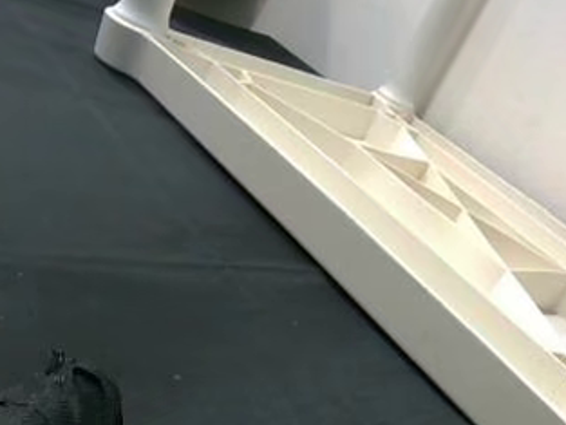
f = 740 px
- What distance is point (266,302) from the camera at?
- About 39.1 cm.
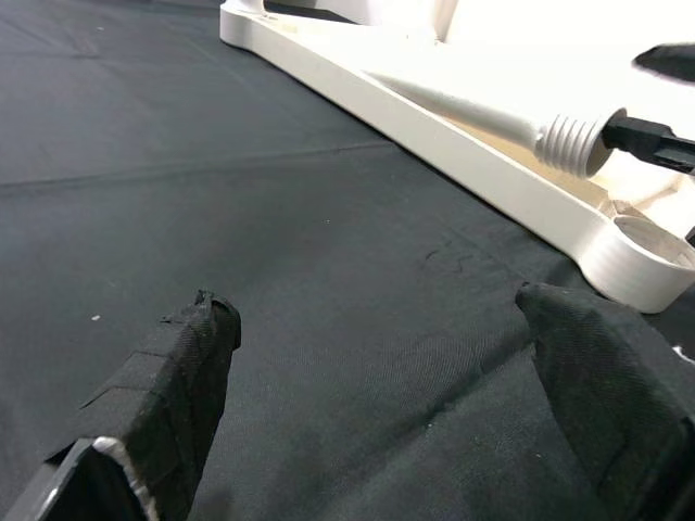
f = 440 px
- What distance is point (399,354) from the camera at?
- About 20.6 cm.
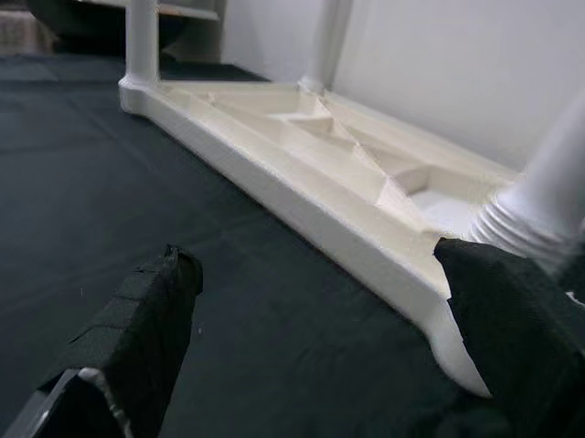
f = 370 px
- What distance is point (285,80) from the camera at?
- About 83.4 cm.
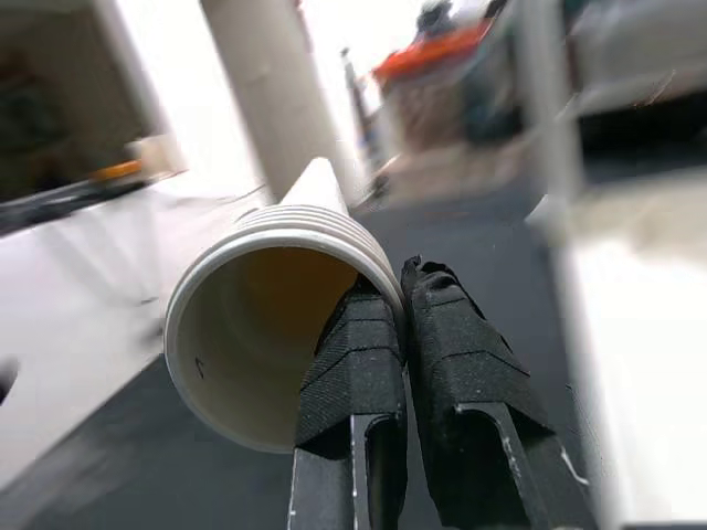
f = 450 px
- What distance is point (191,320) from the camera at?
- About 9.7 cm.
